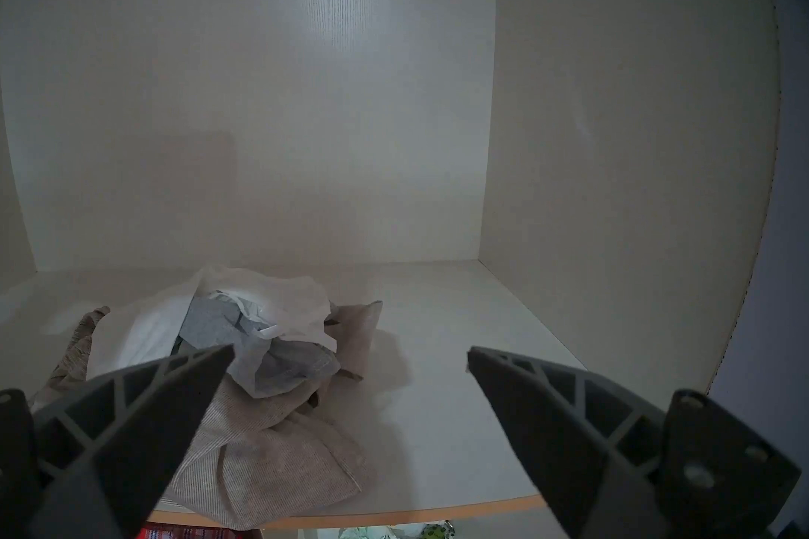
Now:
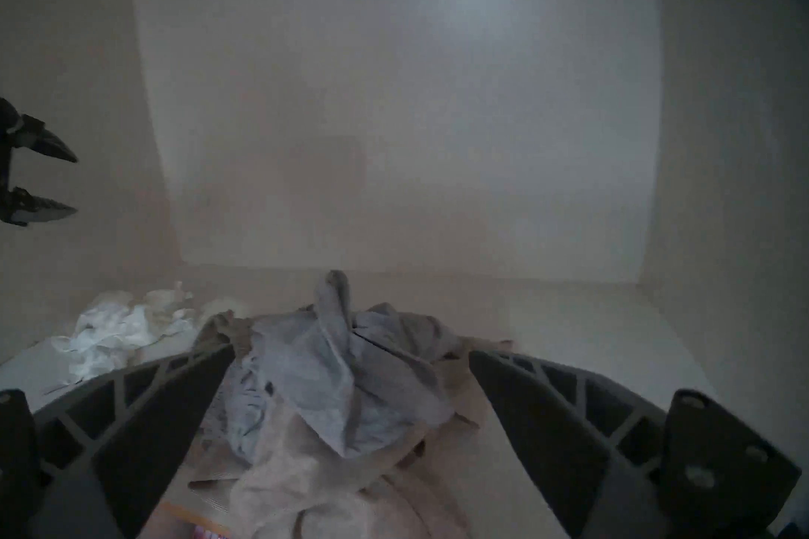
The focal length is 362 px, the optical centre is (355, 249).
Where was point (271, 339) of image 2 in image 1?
[165, 315]
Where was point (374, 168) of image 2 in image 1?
[245, 163]
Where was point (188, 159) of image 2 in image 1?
[42, 156]
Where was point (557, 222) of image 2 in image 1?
[409, 210]
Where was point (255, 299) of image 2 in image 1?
[125, 301]
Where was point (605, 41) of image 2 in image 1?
[446, 56]
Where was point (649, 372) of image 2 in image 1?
[493, 322]
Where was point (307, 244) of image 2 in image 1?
[176, 242]
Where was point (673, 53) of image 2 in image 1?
[503, 66]
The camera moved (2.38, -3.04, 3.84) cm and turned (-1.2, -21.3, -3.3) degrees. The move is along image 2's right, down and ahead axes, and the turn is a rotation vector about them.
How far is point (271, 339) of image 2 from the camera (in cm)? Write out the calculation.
Match in image 1: (165, 315)
Lens distortion: small
Without the rotation = (165, 315) rotated by (1.2, 21.3, 3.3) degrees = (312, 294)
Parallax in y = 294 - 339 = -45 px
Pixels from centre = 294 - 249 = 45 px
Depth = (focal length * move down - pixels from centre * move ahead) / parallax = (362 * (-3.04) - 45 * 3.84) / (-45) = (-1100.48 - 172.8) / (-45) = -1273.28 / (-45) = 28.3 cm
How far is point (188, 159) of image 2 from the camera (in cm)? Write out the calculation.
Match in image 1: (42, 156)
Lens distortion: too large to triangulate
Depth by eye ≈ 76.7 cm
